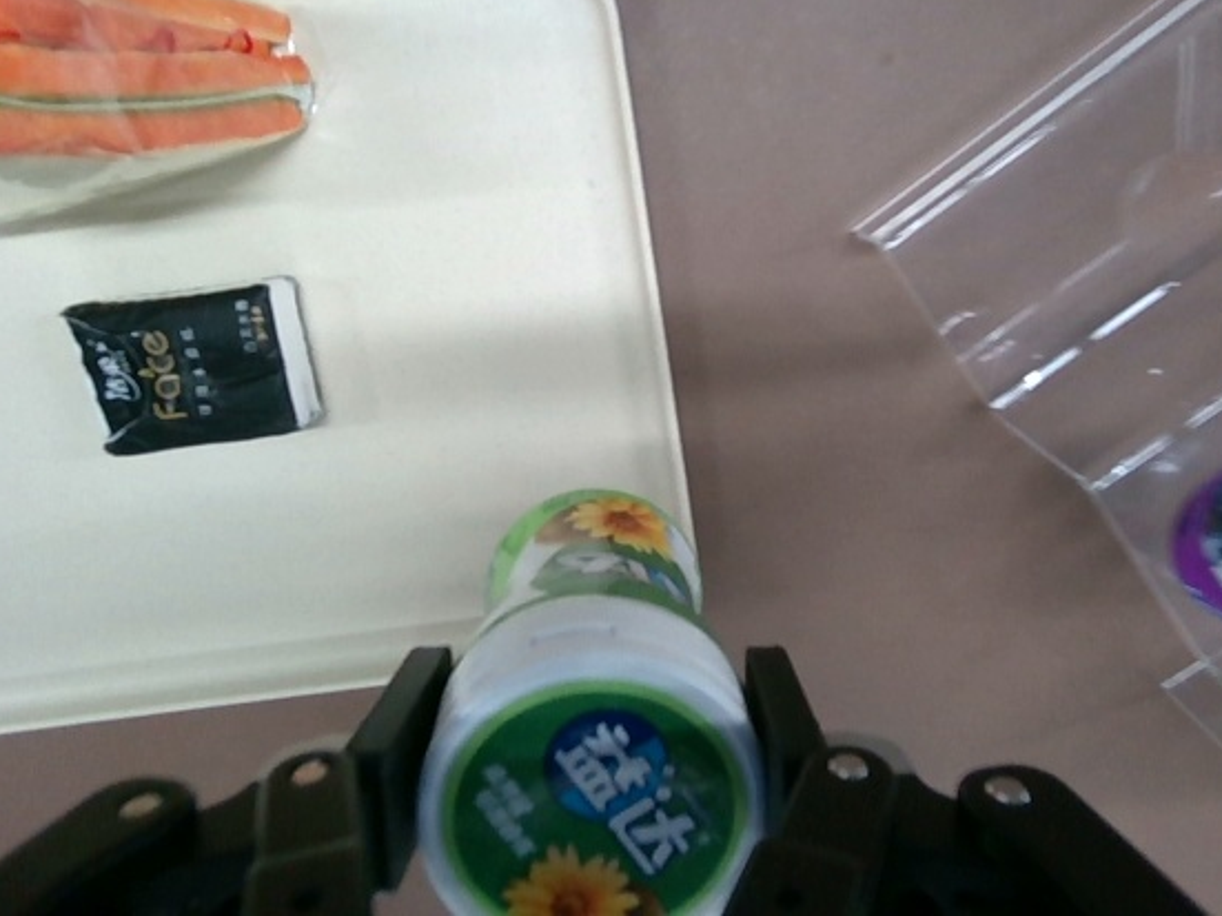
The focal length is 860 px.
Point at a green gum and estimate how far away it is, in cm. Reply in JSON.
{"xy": [588, 741], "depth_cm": 12.5}
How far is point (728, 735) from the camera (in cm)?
12.7
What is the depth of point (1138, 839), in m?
0.37
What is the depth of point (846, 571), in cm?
34.4
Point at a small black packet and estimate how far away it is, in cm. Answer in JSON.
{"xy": [191, 395], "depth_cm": 29.4}
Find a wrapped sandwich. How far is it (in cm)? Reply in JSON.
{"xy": [120, 69], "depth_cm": 23.6}
